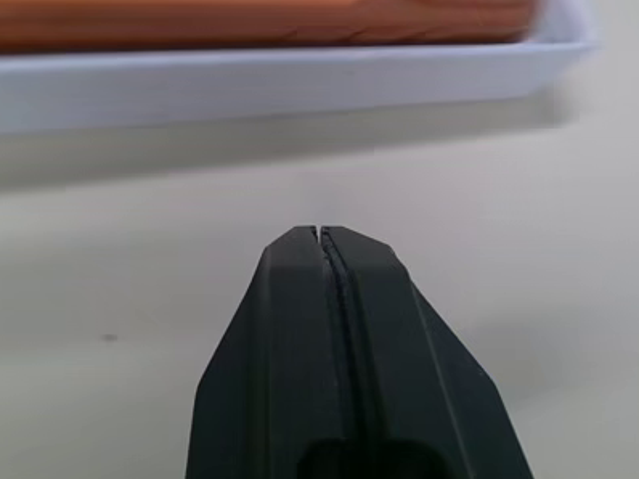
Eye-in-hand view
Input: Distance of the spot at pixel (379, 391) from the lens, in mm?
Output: around 63 mm
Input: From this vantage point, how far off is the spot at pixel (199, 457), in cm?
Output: around 6.0 cm
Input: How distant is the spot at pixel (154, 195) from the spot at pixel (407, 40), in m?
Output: around 0.065 m
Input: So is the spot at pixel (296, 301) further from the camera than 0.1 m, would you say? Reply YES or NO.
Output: NO
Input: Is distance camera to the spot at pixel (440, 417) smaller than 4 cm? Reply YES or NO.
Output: NO
